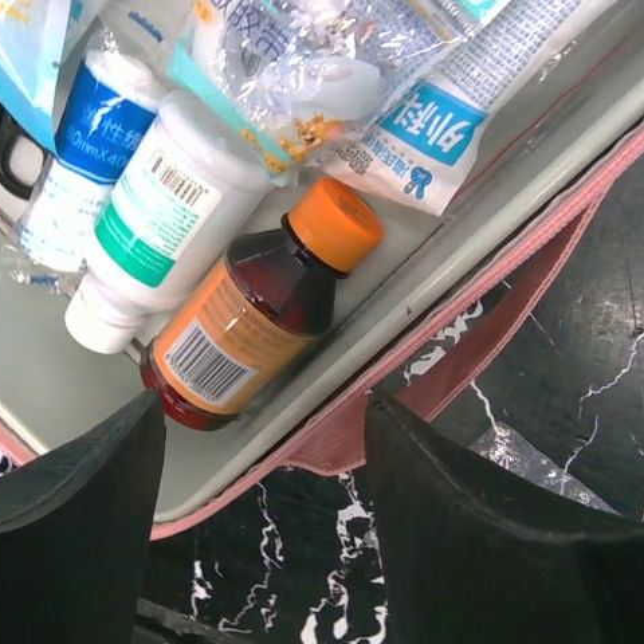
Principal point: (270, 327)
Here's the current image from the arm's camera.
Measured from the gripper fingertips, where does the blue-labelled bottle sit? Use centimeters and the camera axes x forward, y right, z up, and give x, y, z.
(5.5, -6.0, 7.6)
Compute the offset of the green label from the fingertips (where they meet when closed) in the camera frame, x forward, y right, z up, in centimeters.
(4.0, -2.8, 5.2)
